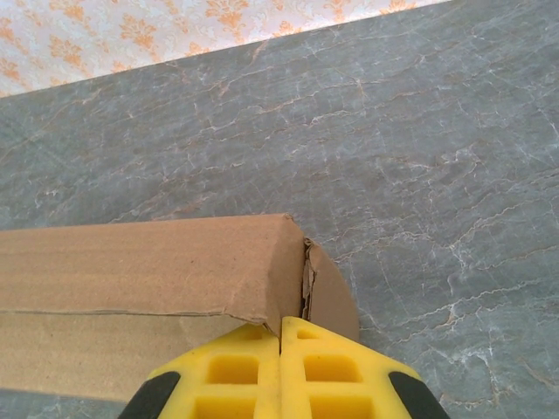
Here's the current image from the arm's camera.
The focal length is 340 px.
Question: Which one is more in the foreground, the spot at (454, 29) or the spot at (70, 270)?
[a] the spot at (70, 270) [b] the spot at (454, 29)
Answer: a

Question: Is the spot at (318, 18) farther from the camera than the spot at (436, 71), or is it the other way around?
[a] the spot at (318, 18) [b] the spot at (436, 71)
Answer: a

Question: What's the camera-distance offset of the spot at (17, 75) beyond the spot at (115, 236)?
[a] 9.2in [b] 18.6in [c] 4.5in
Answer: b

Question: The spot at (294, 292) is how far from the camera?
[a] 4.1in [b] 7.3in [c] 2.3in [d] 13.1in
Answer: a

